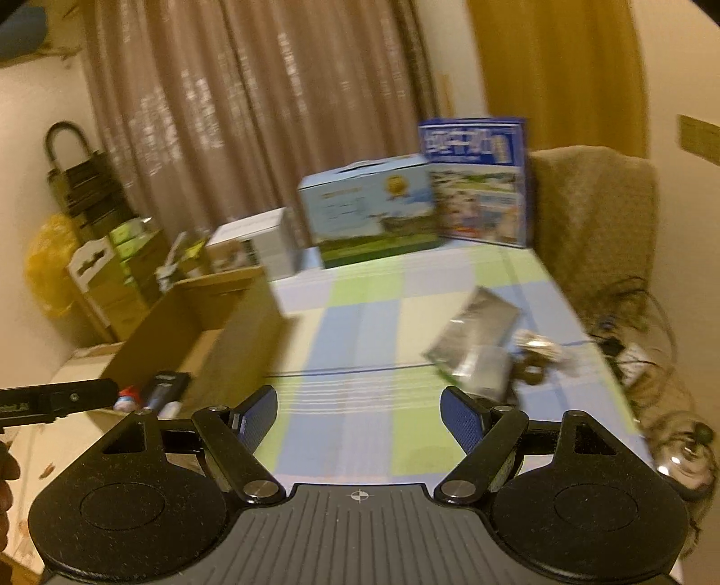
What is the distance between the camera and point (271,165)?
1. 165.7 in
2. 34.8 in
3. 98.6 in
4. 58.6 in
4
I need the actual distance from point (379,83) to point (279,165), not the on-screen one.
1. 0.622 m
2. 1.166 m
1
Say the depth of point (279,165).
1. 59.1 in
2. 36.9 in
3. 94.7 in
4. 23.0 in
1
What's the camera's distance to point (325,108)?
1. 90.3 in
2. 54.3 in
2
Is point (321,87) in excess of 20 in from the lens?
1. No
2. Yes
2
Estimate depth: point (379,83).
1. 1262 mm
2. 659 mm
1
